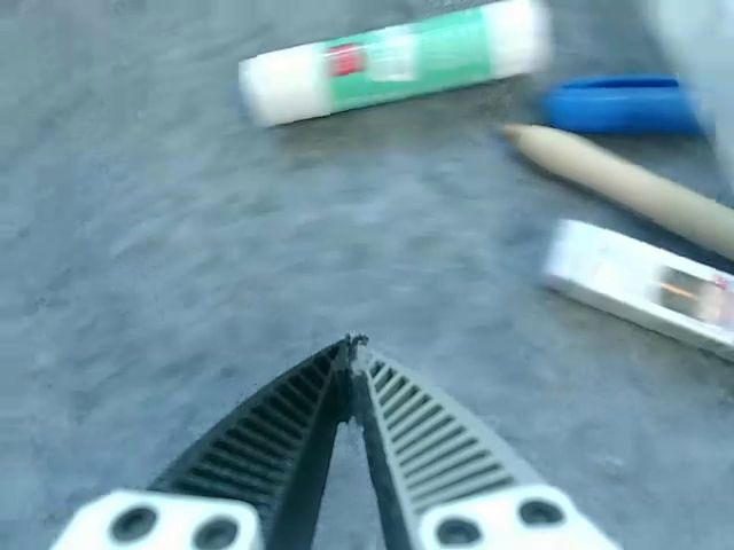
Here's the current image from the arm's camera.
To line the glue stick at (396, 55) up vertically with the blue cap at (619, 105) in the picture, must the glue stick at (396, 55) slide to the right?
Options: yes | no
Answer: yes
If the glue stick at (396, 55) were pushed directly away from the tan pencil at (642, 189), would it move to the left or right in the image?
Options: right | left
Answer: left
